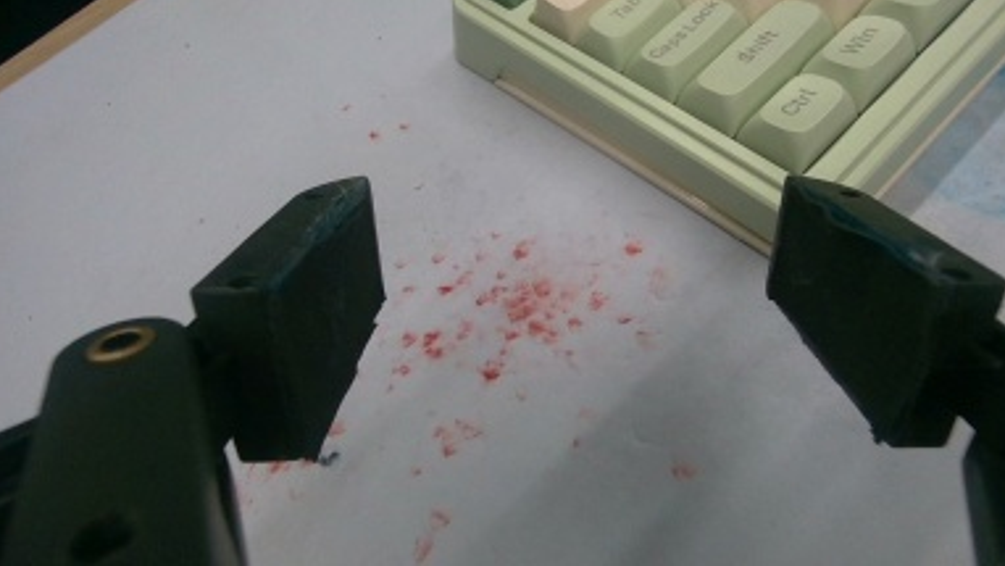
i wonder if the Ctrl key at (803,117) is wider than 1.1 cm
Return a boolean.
true

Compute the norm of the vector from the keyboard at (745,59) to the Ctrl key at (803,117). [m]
0.023 m

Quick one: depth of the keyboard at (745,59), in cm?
14.1 cm

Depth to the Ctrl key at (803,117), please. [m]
0.129 m

